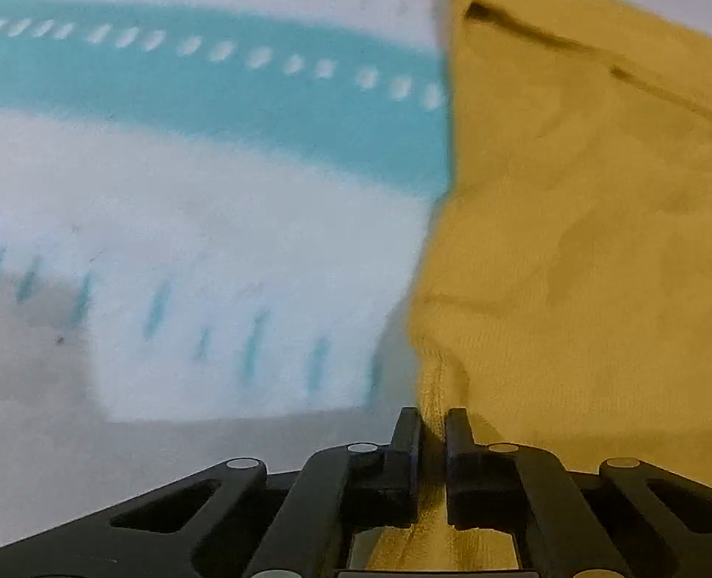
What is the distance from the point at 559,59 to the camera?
10.67 inches

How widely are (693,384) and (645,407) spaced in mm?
28

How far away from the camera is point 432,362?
15.9 centimetres

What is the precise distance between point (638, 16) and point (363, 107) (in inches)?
10.38

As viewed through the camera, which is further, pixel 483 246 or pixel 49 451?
pixel 483 246

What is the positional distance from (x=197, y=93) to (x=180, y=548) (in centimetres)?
19.3

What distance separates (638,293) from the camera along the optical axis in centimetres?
19.0

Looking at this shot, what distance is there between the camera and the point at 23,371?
0.470 ft

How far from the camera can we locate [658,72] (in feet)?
0.943

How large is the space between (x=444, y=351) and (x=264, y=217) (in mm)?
77

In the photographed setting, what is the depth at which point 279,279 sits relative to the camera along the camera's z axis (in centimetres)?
17.5

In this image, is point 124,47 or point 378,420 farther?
point 124,47

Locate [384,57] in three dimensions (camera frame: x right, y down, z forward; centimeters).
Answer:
(1.1, -11.2, 24.9)

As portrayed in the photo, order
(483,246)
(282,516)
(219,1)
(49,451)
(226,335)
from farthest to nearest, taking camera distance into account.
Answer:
(219,1) → (483,246) → (226,335) → (49,451) → (282,516)

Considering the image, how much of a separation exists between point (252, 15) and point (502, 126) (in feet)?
0.451

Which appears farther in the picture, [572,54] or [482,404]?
[572,54]

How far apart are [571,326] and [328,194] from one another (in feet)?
0.322

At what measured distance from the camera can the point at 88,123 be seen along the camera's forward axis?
19.8cm

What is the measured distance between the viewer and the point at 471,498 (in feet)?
0.311

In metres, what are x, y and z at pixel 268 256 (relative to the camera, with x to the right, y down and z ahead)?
(-0.029, -0.011, 0.179)

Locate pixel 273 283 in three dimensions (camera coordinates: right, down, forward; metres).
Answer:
(-0.026, -0.002, 0.174)

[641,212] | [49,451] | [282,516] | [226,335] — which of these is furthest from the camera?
[641,212]

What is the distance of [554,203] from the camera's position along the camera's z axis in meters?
0.208
